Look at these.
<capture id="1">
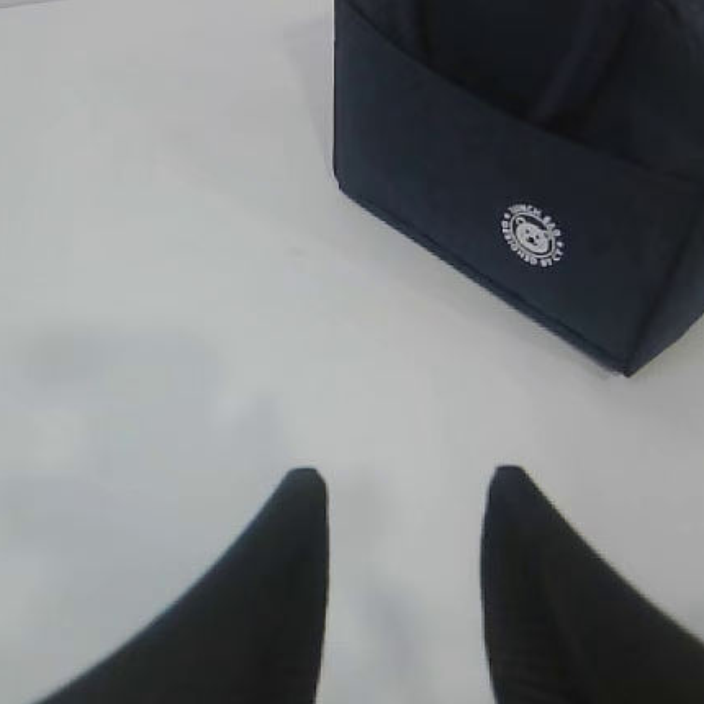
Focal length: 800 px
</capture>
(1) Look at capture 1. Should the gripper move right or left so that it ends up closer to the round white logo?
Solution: right
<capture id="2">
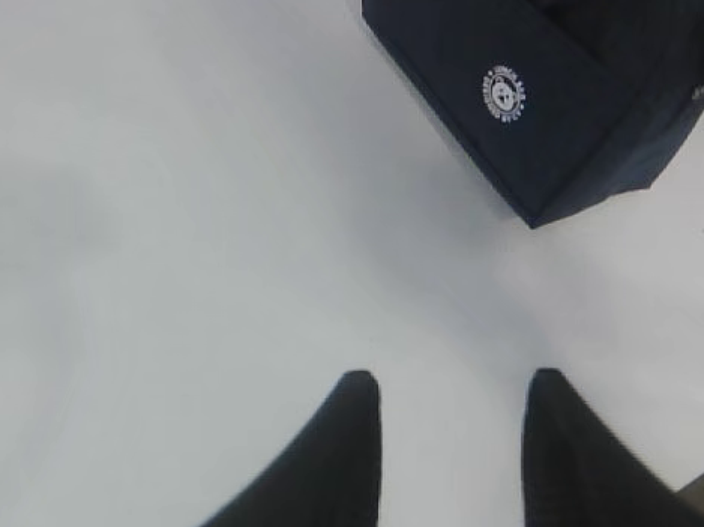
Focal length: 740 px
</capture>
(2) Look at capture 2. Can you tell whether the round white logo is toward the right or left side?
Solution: right
